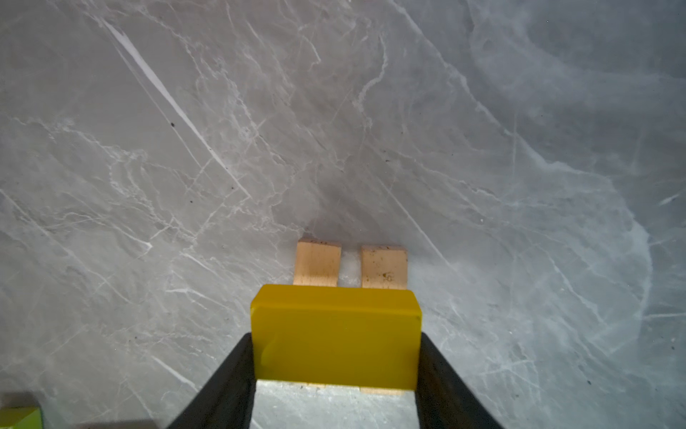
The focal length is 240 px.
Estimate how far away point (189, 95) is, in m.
0.147
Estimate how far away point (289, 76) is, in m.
0.144
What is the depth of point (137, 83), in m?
0.148
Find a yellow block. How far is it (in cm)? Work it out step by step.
Pixel: (329, 335)
Opposite edges: (251, 333), (420, 340)
Size in the image = sqrt((420 - 251)^2 + (340 - 333)^2) = 169 px
Physical size ≈ 6.0 cm
Distance from the camera = focal length * physical size / size in the image = 240 * 6.0 / 169 = 8.5 cm
